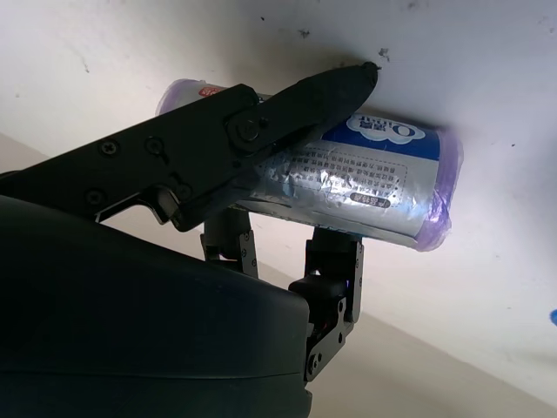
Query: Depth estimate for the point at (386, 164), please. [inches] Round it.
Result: 4 inches
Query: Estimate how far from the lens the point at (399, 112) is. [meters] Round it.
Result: 0.14 meters
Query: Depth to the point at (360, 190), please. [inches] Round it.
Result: 4 inches
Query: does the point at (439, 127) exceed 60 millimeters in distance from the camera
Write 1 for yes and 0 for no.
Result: 1
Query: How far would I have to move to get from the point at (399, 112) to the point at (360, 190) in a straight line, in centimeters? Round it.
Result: 5 centimeters
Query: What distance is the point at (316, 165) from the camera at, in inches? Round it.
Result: 4 inches
